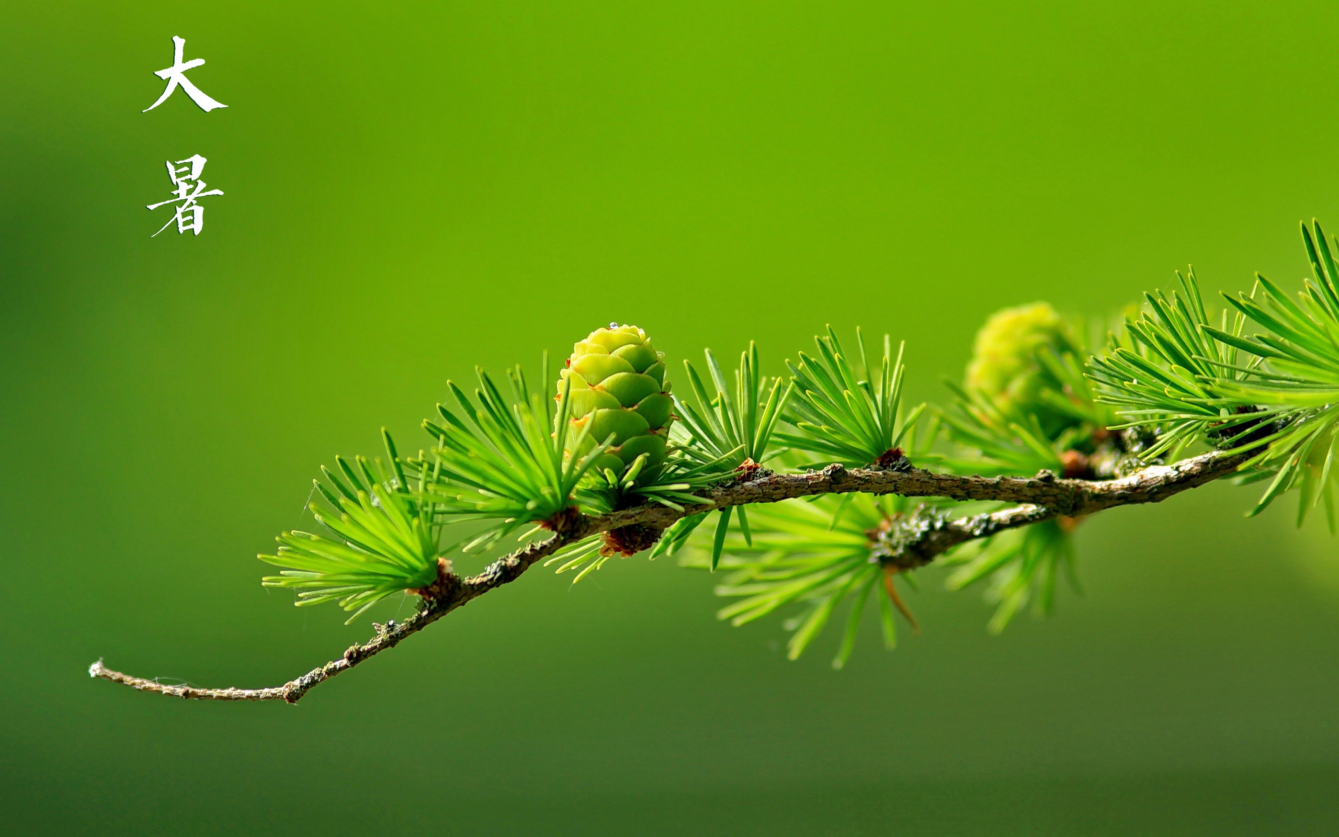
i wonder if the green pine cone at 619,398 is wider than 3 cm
Nope.
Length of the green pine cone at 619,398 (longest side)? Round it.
Approx. 3 cm.
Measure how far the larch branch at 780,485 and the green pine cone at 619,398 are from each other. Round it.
Approx. 3 cm.
